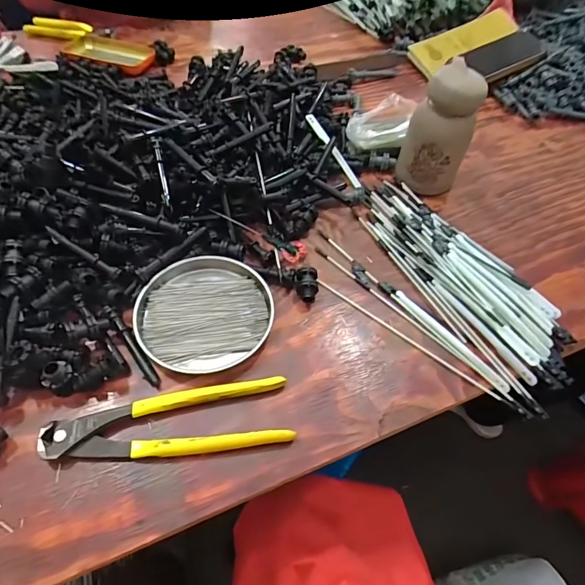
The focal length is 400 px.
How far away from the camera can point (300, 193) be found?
519 mm

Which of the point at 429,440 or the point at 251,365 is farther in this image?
the point at 429,440

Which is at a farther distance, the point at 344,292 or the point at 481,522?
the point at 481,522

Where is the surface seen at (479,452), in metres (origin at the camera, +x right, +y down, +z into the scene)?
(0.530, 0.453, 1.133)

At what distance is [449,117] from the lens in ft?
1.52

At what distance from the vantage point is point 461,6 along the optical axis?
31.27 inches

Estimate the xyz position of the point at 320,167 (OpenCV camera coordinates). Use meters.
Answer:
(0.037, -0.166, 0.531)

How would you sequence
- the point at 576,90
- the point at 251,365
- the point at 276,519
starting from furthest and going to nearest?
1. the point at 576,90
2. the point at 276,519
3. the point at 251,365

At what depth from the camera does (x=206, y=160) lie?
1.579 feet

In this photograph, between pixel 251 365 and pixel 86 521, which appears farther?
pixel 251 365

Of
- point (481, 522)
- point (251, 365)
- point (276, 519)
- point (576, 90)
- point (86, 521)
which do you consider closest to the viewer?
point (86, 521)

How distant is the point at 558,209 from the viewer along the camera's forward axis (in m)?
0.55

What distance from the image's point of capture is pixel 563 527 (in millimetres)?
988

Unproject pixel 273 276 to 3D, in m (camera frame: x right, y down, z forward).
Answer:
(-0.021, -0.017, 0.440)

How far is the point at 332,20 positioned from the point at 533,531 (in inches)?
52.77

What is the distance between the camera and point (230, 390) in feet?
1.19

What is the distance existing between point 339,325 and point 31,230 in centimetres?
33.4

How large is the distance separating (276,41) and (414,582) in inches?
35.82

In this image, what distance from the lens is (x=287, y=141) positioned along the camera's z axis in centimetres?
56.3

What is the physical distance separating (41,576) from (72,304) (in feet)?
0.75

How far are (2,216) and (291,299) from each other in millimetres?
304

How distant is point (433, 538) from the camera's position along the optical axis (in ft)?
4.22

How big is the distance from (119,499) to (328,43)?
0.84 m
